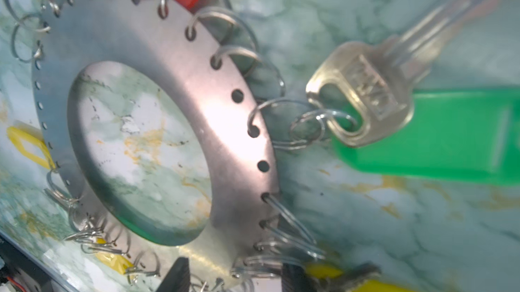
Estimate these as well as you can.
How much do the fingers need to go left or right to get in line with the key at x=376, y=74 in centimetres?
Roughly 3.8 cm right for the key at x=376, y=74.
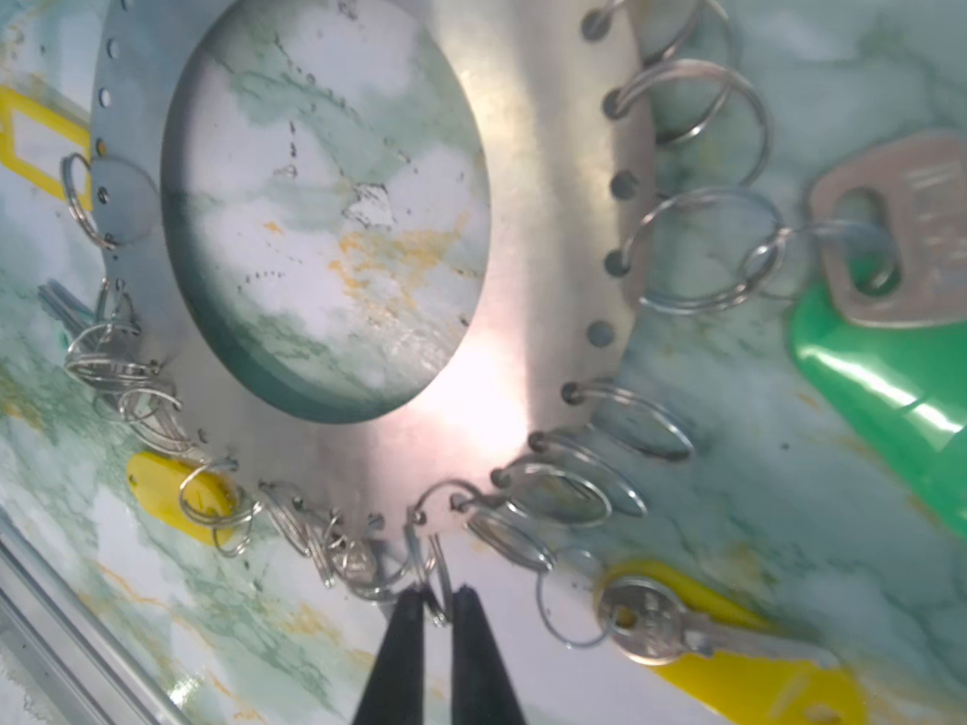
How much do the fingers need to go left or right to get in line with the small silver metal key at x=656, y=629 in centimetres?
Roughly 4.6 cm right for the small silver metal key at x=656, y=629.
